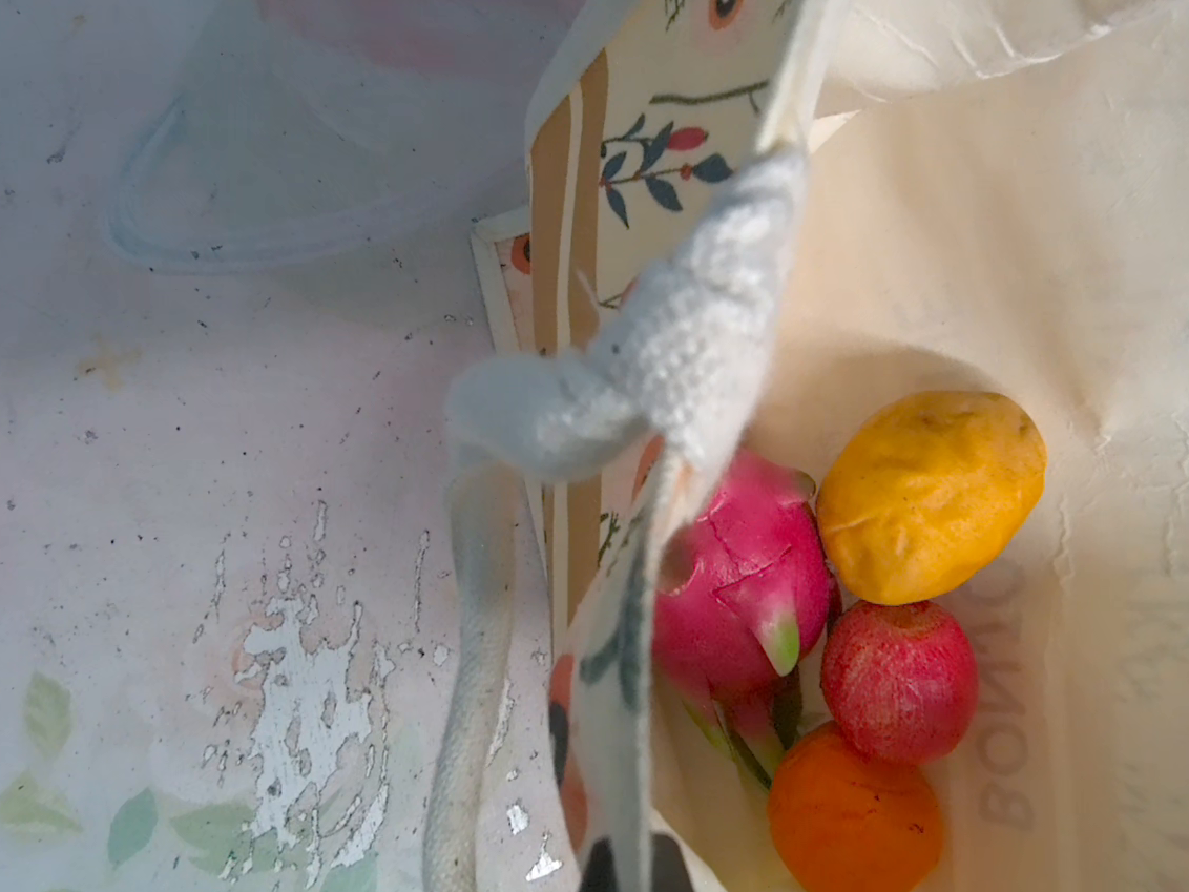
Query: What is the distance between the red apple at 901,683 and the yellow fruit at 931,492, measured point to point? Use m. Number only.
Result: 0.065
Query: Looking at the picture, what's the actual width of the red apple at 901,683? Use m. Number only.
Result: 0.057
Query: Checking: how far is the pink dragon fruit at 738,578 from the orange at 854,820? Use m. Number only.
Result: 0.085
